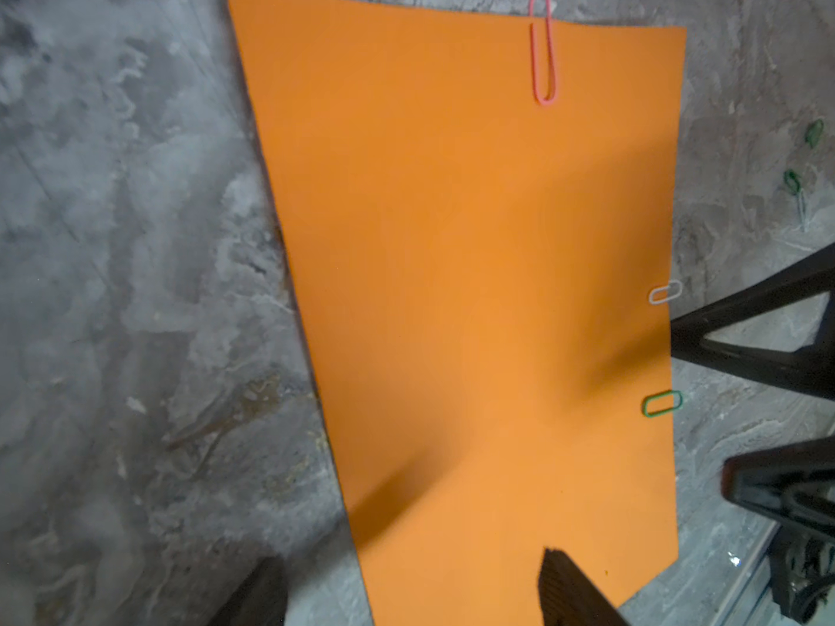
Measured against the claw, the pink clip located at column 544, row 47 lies right.
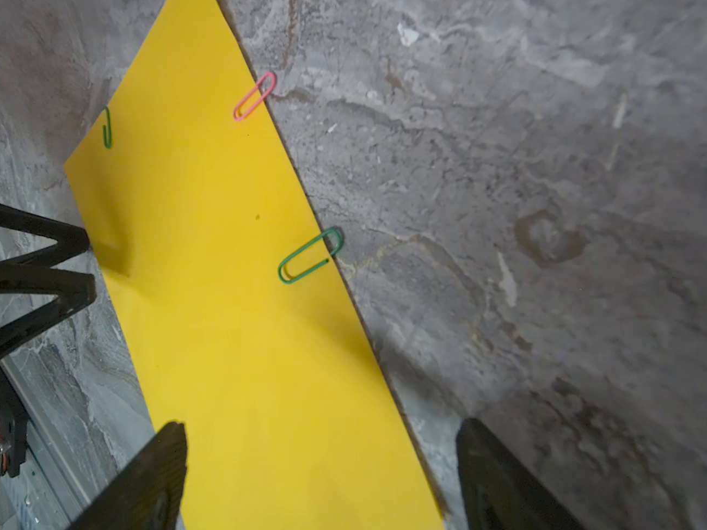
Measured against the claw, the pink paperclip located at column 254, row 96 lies left.
